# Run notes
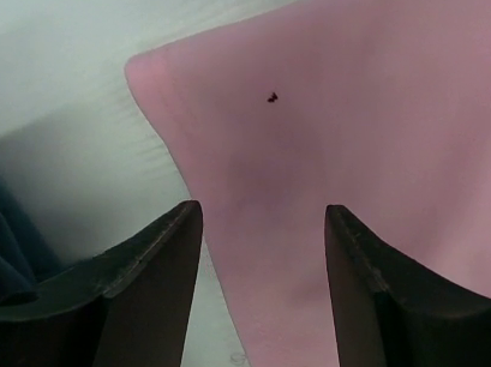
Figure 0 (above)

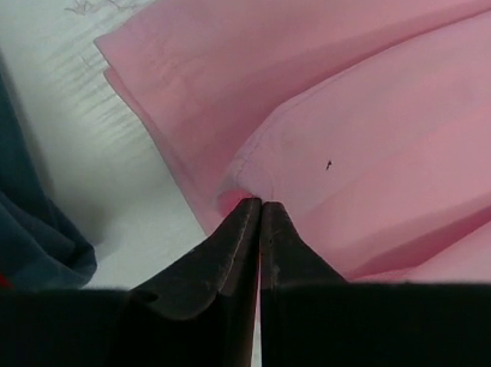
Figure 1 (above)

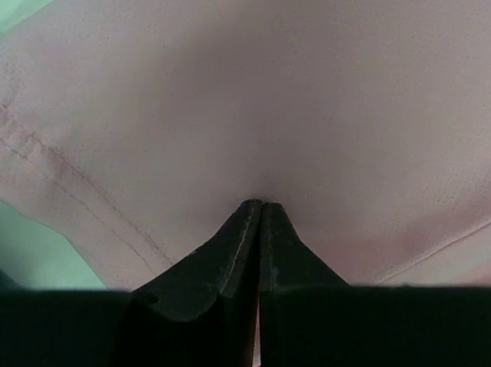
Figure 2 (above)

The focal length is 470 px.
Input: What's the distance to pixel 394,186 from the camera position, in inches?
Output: Close to 5.6 inches.
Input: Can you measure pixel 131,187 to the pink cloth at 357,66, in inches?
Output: About 3.0 inches, straight-line.
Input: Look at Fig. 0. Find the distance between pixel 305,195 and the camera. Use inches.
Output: 7.1 inches.
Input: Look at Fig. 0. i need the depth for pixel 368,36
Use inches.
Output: The camera is 6.3 inches from pixel 368,36.
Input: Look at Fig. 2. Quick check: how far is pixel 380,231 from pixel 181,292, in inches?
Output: Estimated: 3.5 inches.
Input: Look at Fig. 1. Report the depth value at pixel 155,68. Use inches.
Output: Roughly 7.4 inches from the viewpoint.
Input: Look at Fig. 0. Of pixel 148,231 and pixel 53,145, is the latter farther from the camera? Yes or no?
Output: Yes
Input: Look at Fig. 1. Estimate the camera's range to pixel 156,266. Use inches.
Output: About 8.6 inches.
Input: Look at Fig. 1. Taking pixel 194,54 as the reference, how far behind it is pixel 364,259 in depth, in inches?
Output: My estimate is 1.1 inches.
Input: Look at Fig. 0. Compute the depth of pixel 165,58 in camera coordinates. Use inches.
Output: I'd say 6.7 inches.
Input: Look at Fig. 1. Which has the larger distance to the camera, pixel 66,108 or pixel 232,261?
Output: Pixel 66,108 is further.
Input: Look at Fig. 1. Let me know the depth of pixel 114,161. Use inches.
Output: Pixel 114,161 sits about 7.9 inches away.
